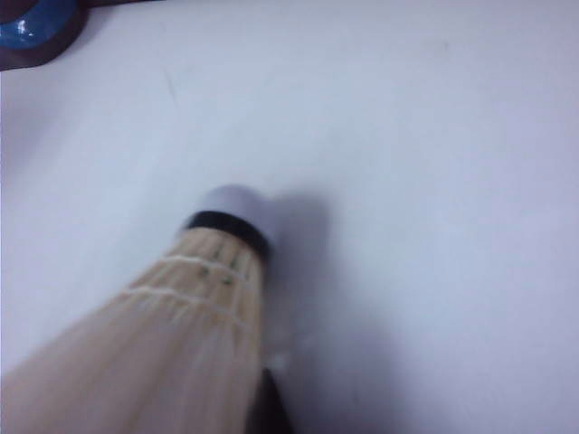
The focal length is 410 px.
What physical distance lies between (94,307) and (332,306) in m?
0.086

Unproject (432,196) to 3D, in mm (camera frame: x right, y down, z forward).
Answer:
(45, -6, 134)

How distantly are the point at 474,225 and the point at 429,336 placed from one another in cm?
3.7

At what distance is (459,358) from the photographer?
0.107 meters

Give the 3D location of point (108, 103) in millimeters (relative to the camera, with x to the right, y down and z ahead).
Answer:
(-96, -58, 212)

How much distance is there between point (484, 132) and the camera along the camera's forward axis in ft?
0.467

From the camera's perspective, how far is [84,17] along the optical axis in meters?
0.255

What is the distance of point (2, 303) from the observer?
16.2 cm

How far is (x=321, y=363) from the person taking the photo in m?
0.115

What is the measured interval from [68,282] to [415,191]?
13.3 centimetres

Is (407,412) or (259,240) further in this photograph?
(259,240)

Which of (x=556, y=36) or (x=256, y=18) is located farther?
(x=256, y=18)

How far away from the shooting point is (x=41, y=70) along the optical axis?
242 mm

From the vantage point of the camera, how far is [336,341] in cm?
11.7

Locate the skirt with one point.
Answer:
(182, 308)

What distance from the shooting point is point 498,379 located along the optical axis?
10.2 centimetres

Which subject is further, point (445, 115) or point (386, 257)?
point (445, 115)

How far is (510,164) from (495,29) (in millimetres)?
69
